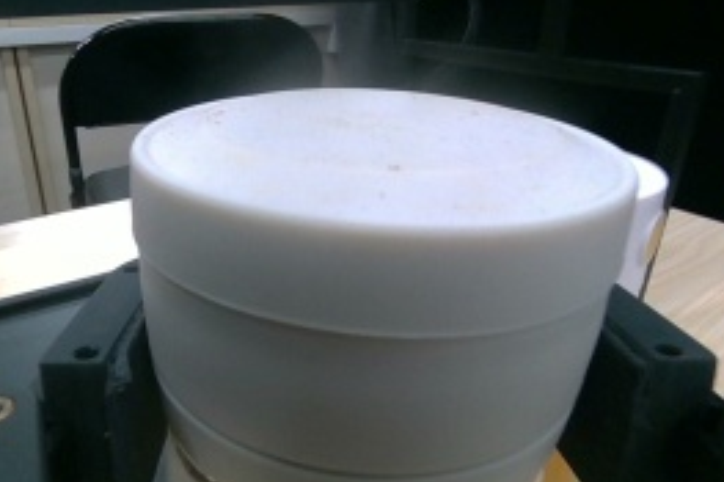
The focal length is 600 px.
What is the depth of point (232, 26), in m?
1.002
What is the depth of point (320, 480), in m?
0.064
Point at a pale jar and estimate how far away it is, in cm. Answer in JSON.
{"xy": [370, 337], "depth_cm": 5.6}
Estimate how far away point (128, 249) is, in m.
0.491
